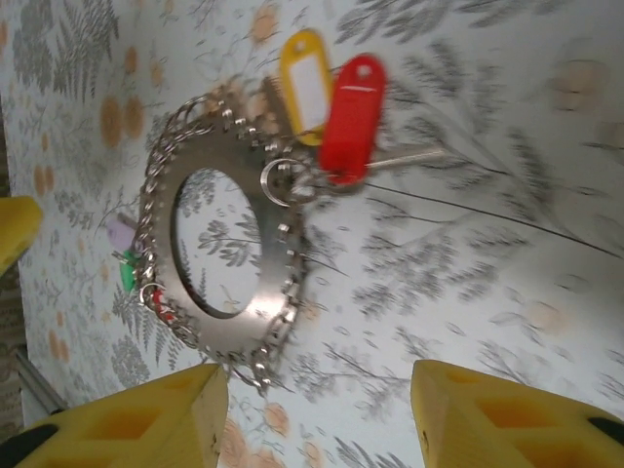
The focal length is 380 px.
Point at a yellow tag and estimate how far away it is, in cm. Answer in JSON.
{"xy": [304, 65], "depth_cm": 16.4}
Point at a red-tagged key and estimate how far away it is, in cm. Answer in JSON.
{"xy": [352, 126], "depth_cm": 14.7}
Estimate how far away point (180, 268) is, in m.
0.252
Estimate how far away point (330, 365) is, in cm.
17.4
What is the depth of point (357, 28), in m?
0.147
